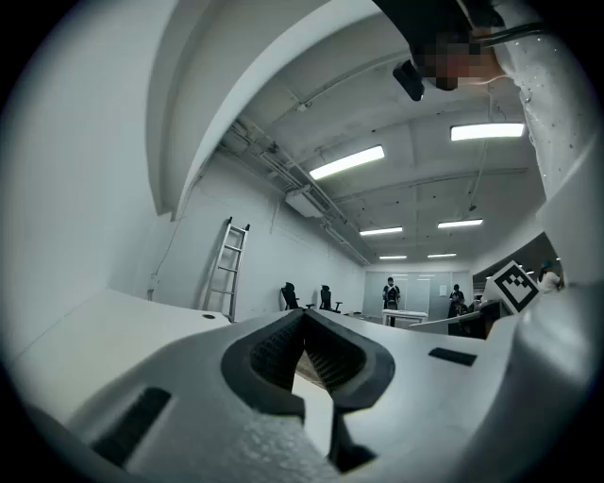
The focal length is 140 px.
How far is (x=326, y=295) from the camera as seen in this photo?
12.785ft

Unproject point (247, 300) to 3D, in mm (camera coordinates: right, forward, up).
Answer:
(-1079, 2602, -1201)

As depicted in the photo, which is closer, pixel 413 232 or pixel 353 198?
pixel 353 198

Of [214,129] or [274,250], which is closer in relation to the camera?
[214,129]

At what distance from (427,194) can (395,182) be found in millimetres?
1067

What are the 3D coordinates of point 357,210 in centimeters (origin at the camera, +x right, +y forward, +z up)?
(173.9, 428.8, 92.8)

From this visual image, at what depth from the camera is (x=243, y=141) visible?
2.089 metres

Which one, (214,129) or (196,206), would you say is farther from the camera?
(196,206)

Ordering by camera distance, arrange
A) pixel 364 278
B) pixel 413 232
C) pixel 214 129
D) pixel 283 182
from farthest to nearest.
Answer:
1. pixel 364 278
2. pixel 413 232
3. pixel 283 182
4. pixel 214 129

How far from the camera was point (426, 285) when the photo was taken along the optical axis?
199.54 inches

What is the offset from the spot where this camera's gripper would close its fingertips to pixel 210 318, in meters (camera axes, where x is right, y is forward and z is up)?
(-0.451, 0.462, -0.328)

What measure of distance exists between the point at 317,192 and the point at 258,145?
165.2cm

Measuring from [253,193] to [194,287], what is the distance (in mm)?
2108

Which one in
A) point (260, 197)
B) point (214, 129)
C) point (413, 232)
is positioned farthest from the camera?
point (413, 232)

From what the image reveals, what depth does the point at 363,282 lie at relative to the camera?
7518 millimetres

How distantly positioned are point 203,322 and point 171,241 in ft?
6.339

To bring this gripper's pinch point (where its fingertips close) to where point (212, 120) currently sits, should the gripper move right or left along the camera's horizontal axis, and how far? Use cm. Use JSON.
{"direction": "left", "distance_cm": 33.7}

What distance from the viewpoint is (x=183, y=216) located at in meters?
1.844

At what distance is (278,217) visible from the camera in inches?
132.86

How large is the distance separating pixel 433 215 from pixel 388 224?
1545 millimetres

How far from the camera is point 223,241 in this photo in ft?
7.128

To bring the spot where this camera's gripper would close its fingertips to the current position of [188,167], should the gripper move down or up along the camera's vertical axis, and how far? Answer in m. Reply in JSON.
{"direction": "up", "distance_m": 0.460}

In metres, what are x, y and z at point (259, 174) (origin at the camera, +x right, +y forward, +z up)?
(-0.937, 2.871, 1.420)

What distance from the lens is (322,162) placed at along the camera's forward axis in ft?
8.846

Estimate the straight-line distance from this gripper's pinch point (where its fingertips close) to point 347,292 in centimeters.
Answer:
658.7

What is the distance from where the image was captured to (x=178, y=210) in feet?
4.550

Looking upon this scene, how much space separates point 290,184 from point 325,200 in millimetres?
951
